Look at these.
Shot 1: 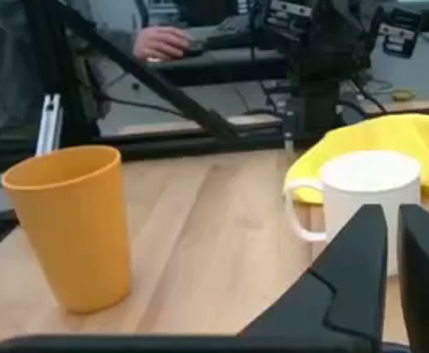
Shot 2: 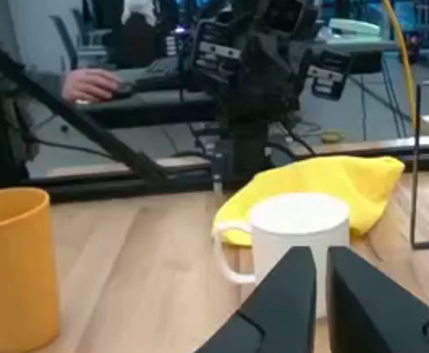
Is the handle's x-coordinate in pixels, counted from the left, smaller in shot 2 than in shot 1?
yes

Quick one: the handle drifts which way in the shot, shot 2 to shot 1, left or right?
right

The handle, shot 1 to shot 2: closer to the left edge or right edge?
left edge

